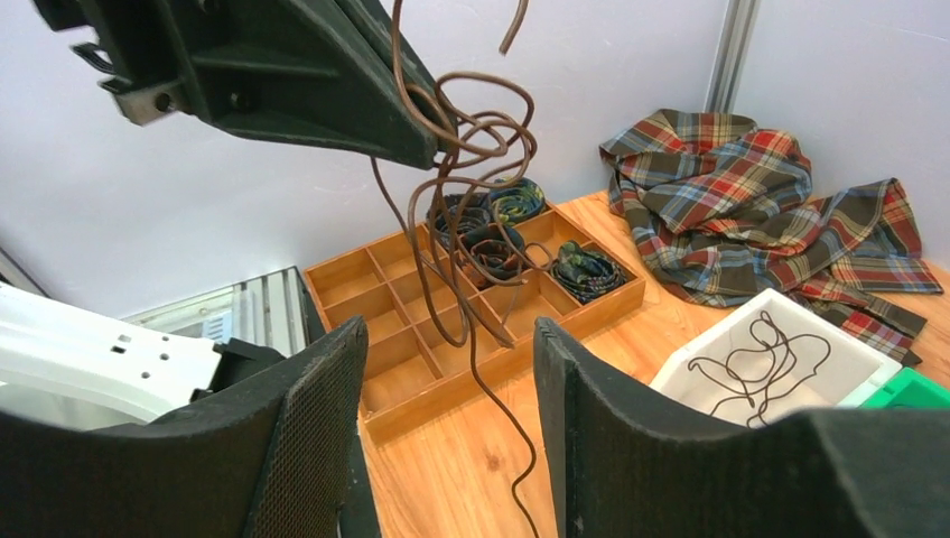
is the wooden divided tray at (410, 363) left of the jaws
Yes
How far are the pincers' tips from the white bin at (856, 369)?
0.441 meters
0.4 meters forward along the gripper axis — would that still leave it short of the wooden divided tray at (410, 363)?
No
